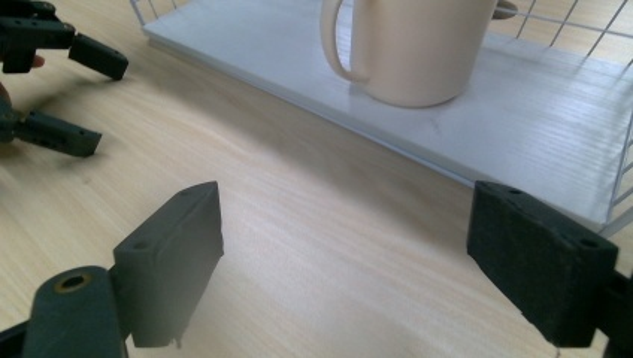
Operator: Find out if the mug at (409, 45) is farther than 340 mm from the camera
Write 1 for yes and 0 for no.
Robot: 0
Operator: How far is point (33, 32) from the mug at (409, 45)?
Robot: 264 mm
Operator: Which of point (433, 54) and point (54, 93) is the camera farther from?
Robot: point (54, 93)
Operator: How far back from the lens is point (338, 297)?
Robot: 159 mm
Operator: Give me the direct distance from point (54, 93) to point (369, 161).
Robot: 280 mm
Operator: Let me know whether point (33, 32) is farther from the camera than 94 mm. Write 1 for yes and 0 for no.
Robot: 1
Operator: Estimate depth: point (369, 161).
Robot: 212 mm
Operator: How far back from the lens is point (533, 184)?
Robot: 174 mm
